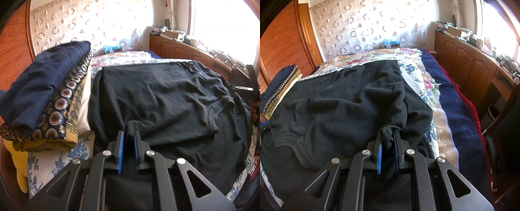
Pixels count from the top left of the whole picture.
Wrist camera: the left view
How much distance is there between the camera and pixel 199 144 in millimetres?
115

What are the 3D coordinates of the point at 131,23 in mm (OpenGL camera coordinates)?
(40, 1629, -1417)

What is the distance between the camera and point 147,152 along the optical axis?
0.075 m

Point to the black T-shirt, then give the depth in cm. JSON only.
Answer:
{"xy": [162, 100], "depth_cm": 16.3}

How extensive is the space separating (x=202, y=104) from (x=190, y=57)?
1.430 metres

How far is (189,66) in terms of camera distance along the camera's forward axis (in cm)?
28.1

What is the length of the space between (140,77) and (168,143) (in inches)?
5.84

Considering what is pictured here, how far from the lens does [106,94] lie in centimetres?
16.5

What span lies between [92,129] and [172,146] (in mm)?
113

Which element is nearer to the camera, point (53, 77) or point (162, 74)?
point (53, 77)

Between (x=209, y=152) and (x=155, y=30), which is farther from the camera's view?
(x=155, y=30)

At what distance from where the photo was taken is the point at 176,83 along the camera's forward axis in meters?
0.199

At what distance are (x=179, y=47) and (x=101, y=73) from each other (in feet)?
5.268

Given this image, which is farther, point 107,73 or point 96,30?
point 96,30

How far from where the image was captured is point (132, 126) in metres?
0.130

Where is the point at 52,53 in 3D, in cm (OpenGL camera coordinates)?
(-18.3, 13.1, -15.8)

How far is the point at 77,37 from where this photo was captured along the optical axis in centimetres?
126.8

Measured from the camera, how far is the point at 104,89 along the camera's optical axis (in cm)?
17.6
